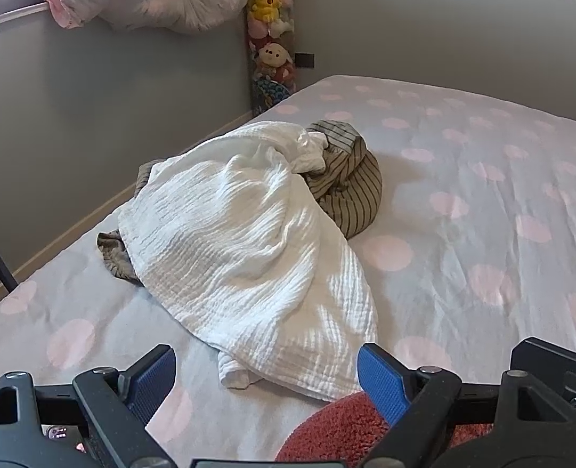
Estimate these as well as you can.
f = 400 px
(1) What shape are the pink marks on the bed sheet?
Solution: Round dots
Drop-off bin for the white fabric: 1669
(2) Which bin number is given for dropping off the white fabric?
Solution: The white fabric should go in bin 1669.
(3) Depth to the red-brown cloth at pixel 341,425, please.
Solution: 19.6 centimeters
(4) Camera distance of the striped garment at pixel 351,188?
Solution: 66.4 centimeters
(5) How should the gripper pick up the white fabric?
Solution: Pinch a raised fold of the fabric and lift it slowly so the things under it don't get dragged along.
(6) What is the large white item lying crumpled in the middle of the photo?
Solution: It is a piece of soft, textured white fabric.
